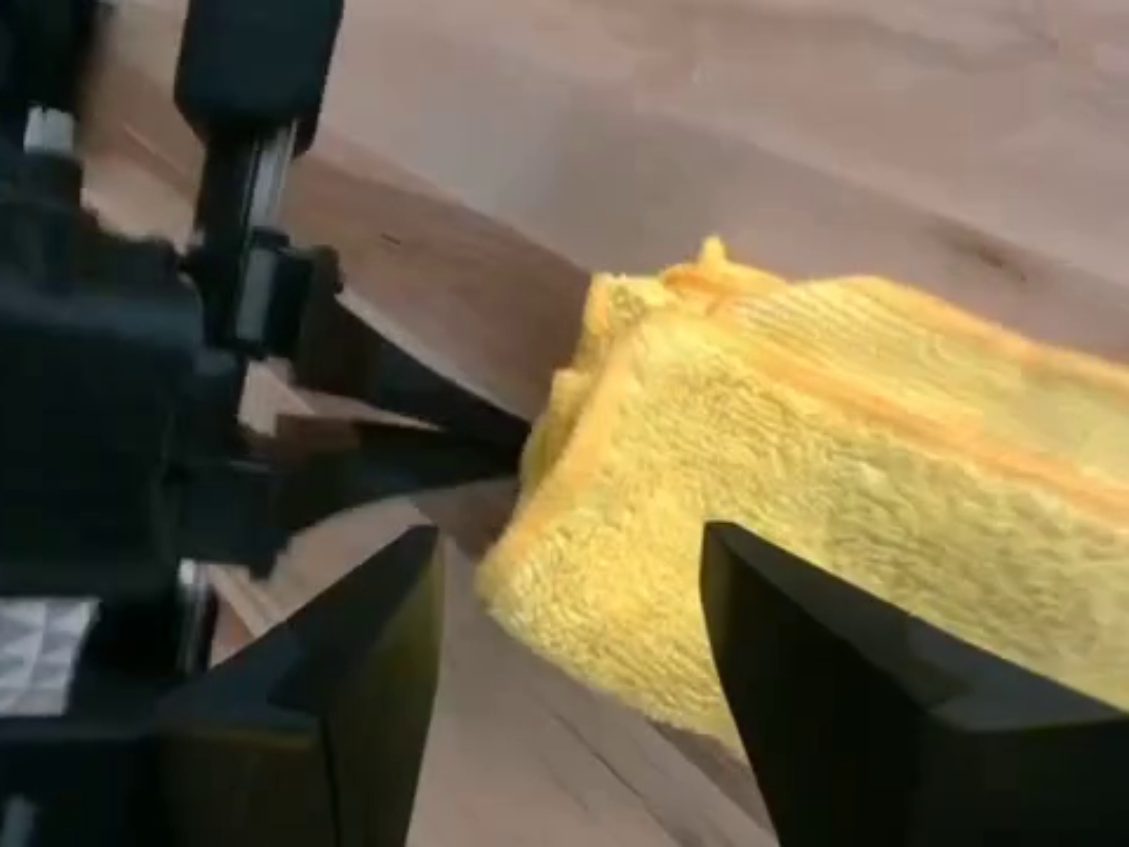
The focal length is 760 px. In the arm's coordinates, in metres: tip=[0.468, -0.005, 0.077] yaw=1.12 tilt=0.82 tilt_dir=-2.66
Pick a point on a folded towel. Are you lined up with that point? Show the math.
Folded towel: at (871, 507)
Where the gripper would land if lowered vertically: (783, 537)
Gap right in the picture ~ 0.022 m
Gap up in the picture ~ 0.007 m
Picture right, in the arm's axes = (cos(yaw), sin(yaw)) = (cos(1.12), sin(1.12)) = (0.436, 0.900)
Picture up, in the arm's axes = (-sin(yaw), cos(yaw)) = (-0.900, 0.436)
Move = gap right * picture right + gap up * picture up = 0.022 * (0.436, 0.900) + 0.007 * (-0.900, 0.436) = (0.003, 0.023) m
Goal = tip + move = (0.468, -0.005) + (0.003, 0.023) = (0.471, 0.018) m
Distance to move = sqrt(0.003**2 + 0.023**2) = 0.023 m
Lined up (within 0.02 m)? 0.023 >= 0.02, so no
